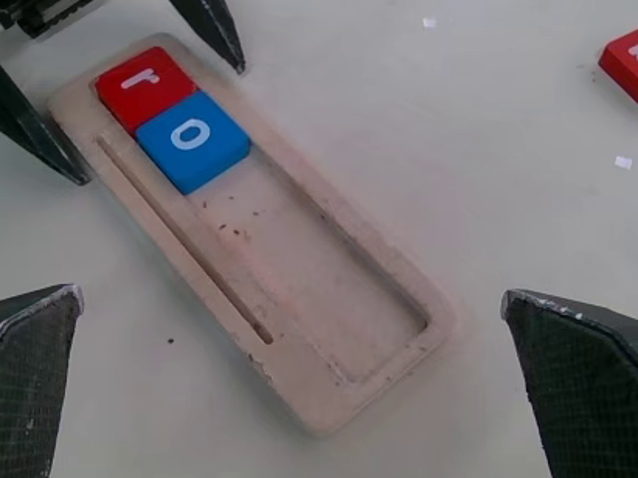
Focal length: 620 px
Prompt: How far off is the spot at x=244, y=194 from whoever took this picture?
(A) 11 centimetres
(B) 6 centimetres
(C) 22 centimetres
Response: (C)

Prompt: Pick the farther one: the spot at x=72, y=78 or the spot at x=221, y=447.
(A) the spot at x=221, y=447
(B) the spot at x=72, y=78
Response: (B)

Prompt: From where this photo was taken, how far away is the spot at x=291, y=103?
(A) 24 centimetres
(B) 48 centimetres
Response: (A)

Prompt: Estimate how far from the lens the spot at x=218, y=309 is.
(A) 10 centimetres
(B) 20 centimetres
(C) 14 centimetres
(D) 7 centimetres
Response: (B)

